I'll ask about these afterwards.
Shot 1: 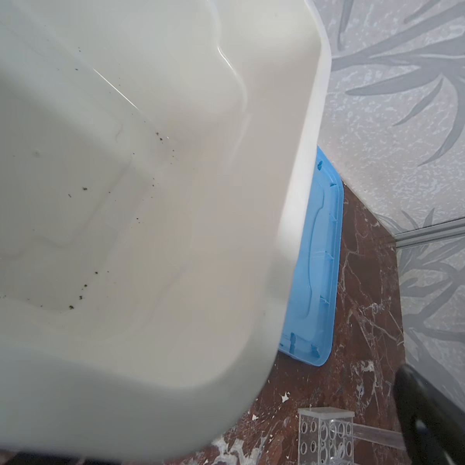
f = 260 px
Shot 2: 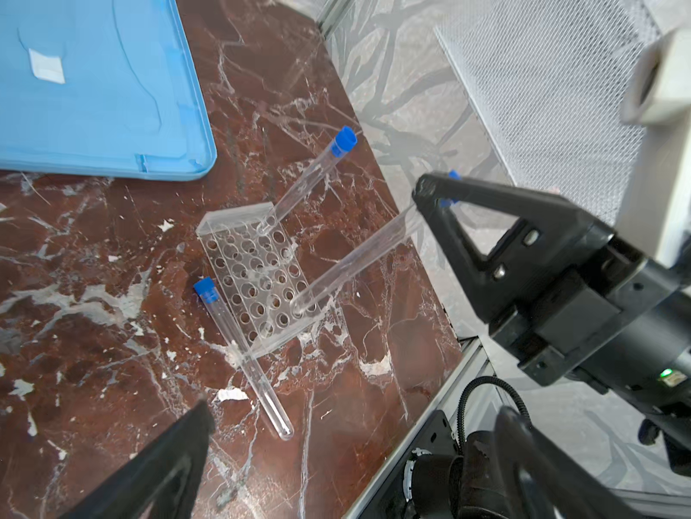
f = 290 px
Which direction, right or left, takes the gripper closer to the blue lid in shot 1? Right.
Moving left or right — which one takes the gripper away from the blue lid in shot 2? Right.
